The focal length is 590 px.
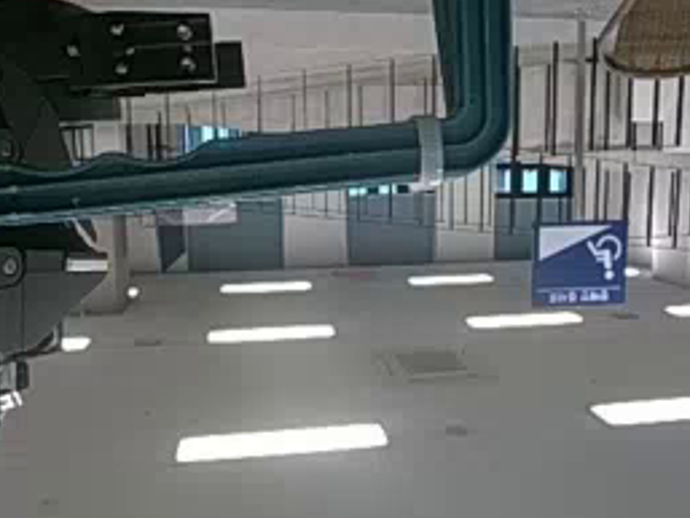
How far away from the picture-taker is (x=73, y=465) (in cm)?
338.5

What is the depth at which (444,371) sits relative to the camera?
4.62m

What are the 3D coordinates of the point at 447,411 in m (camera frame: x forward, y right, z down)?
(3.935, 0.681, 1.025)

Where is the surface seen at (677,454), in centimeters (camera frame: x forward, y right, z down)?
(327.4, 185.9, 109.7)

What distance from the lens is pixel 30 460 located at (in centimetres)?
346.3

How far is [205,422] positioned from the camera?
3899 millimetres

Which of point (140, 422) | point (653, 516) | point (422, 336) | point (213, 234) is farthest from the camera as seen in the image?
point (213, 234)

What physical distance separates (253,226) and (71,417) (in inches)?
176.18

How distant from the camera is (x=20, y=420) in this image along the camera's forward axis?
3963 mm

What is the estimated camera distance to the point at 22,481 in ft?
10.60

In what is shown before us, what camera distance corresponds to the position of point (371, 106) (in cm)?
488.8

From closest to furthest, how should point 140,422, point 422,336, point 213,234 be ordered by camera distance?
point 140,422, point 422,336, point 213,234

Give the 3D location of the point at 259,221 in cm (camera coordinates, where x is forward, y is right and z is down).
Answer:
(815.7, -120.4, -53.3)

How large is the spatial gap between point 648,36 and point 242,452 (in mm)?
2945

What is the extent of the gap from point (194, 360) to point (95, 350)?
42.25 inches

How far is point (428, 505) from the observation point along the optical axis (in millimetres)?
2940

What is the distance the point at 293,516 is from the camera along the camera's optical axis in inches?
113.18

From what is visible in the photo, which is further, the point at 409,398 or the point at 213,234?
the point at 213,234

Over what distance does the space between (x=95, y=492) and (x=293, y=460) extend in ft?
3.53

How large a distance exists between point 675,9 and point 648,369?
3.47 meters

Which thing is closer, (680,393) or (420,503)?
(420,503)

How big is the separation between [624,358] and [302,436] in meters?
2.76

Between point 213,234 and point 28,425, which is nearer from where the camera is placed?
point 28,425
